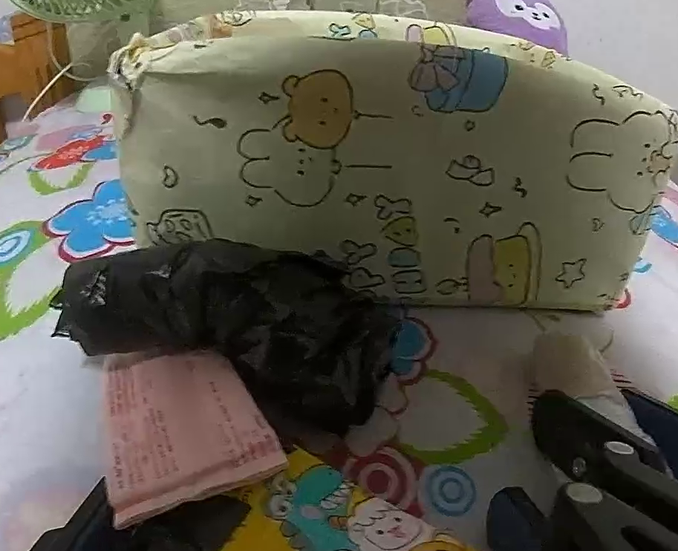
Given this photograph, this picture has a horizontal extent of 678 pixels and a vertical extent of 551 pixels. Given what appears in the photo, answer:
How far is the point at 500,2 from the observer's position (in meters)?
0.480

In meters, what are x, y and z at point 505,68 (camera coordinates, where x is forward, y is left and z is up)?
(0.117, -0.048, 0.062)

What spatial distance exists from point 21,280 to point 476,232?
8.02 inches

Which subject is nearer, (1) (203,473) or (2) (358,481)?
(1) (203,473)

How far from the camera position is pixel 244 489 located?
86 millimetres

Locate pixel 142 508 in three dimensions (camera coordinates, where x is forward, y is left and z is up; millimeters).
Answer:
(77, 39, -46)

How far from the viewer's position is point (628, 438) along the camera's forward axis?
87 millimetres

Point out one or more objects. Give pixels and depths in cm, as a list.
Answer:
- pink packet (183, 431): 9.6 cm
- crumpled black plastic bag (244, 327): 11.6 cm

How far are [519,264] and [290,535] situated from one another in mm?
126

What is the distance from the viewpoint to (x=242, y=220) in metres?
0.142

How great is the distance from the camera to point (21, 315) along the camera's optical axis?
165 mm

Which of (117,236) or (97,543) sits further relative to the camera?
(117,236)

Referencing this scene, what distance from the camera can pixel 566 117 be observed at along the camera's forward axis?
125 millimetres

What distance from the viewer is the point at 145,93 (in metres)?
0.111

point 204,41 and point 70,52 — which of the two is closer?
point 204,41

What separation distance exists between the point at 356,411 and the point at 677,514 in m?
0.085

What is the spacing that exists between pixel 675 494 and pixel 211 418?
10.1 cm

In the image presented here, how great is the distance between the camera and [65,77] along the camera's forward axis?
528 millimetres
